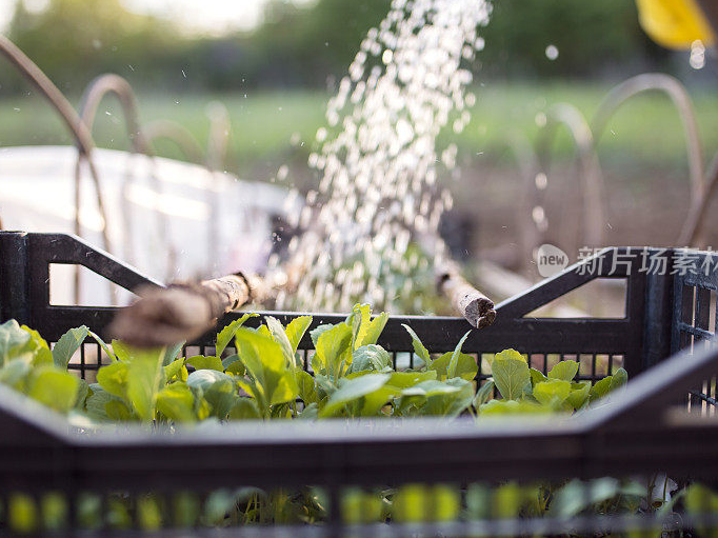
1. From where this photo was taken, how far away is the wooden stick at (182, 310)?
about 673 millimetres
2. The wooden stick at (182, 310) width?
about 40 millimetres
